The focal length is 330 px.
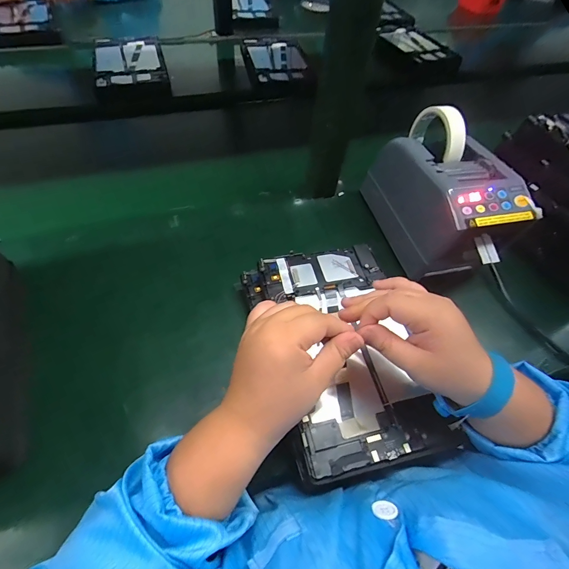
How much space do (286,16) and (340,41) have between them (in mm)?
1420

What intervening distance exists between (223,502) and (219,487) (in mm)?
11

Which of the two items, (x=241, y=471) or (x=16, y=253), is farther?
(x=16, y=253)

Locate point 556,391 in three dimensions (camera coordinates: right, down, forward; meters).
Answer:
(0.243, 0.095, 0.296)

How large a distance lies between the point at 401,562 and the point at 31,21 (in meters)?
1.300

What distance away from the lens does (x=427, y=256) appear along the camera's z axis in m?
0.420

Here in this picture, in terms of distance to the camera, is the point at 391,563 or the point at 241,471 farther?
the point at 241,471

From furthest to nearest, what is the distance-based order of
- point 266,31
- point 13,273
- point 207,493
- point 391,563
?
point 266,31 → point 13,273 → point 207,493 → point 391,563

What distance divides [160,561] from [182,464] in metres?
0.052

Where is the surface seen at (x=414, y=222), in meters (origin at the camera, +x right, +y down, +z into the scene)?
(0.171, -0.082, 0.434)

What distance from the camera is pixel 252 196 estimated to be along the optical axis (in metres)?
0.547

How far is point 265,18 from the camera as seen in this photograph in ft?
3.451

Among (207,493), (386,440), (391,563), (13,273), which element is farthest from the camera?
(13,273)

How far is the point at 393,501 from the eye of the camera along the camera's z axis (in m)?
0.264

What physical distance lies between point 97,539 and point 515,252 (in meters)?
0.667

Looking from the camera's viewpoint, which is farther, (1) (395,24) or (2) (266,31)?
(1) (395,24)

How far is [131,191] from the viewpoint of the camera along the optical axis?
0.795m

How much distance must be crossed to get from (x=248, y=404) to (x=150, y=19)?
1526mm

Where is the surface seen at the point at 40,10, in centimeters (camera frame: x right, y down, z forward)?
(-68.4, -76.9, 92.6)

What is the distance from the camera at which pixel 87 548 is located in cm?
21.3

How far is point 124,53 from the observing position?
2.605ft

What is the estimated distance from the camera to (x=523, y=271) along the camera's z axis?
0.618m

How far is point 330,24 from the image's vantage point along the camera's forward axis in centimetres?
37.4
